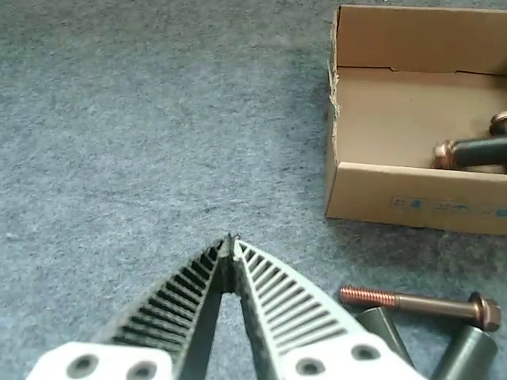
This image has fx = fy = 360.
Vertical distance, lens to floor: 19 centimeters
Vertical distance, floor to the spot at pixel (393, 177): 5 centimeters
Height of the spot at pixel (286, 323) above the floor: 10 centimeters
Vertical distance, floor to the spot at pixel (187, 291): 9 centimeters
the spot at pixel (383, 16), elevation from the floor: 5 centimeters
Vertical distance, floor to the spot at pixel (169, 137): 0 centimeters
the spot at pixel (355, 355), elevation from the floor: 11 centimeters
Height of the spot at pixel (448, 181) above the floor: 5 centimeters
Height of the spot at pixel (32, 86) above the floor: 0 centimeters
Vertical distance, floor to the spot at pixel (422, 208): 2 centimeters
